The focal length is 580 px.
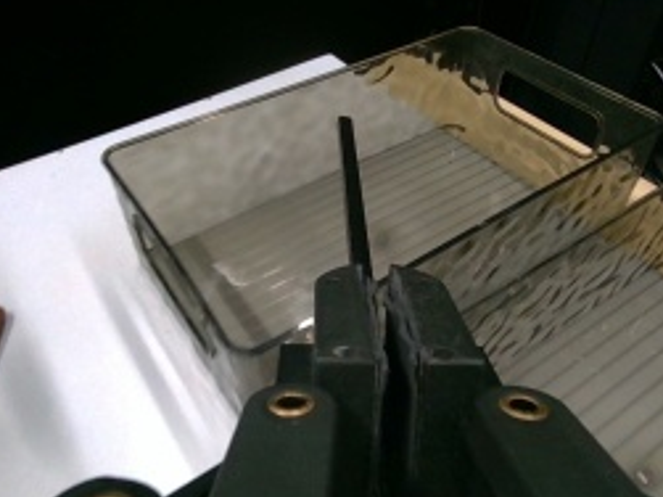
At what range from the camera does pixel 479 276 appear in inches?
10.91

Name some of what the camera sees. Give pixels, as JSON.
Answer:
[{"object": "chopstick", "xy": [352, 196]}]

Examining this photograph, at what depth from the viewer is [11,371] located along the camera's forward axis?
0.960 ft

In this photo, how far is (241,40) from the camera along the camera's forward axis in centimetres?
89.0

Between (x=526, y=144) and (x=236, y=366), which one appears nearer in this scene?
(x=236, y=366)

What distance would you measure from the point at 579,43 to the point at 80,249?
1.24 meters

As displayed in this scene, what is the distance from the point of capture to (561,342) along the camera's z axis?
0.30 metres

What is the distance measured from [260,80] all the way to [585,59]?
1032 millimetres

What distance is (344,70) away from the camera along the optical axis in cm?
35.9

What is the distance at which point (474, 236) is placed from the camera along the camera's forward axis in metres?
0.25

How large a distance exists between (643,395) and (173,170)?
0.885ft

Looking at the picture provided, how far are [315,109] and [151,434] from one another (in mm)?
213

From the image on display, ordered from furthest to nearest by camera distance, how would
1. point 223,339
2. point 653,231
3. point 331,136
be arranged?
point 331,136
point 653,231
point 223,339

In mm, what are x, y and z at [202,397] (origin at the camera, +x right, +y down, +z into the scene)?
(-64, 74, 280)

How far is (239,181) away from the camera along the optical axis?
358 mm

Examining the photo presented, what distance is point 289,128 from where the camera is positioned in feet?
1.18

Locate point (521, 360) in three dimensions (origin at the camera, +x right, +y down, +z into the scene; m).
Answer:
(0.096, 0.057, 0.291)

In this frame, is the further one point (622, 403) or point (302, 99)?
point (302, 99)
